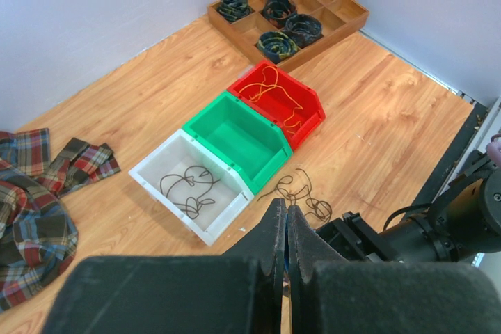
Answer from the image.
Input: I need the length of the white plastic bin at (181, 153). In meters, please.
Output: ~0.182m
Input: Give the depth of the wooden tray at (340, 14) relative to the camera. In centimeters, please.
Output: ~82.1cm
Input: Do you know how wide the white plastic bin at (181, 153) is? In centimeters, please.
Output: ~11.9cm
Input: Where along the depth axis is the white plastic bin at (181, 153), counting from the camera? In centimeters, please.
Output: ~58.6cm
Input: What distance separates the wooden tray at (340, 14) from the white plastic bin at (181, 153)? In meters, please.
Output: ~0.580m
